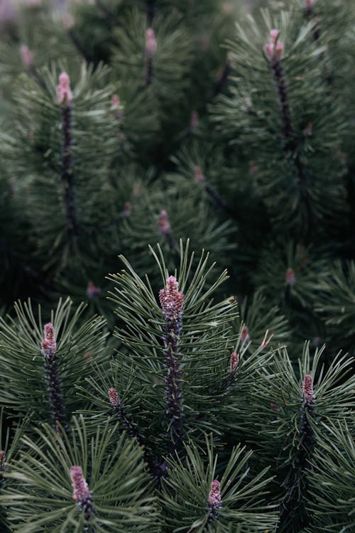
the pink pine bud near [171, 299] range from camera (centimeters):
50.7
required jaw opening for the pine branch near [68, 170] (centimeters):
1.0
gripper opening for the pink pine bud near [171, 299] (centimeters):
1.5
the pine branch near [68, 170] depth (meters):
0.701
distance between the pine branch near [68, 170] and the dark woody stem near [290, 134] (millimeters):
197
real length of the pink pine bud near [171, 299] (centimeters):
2.7
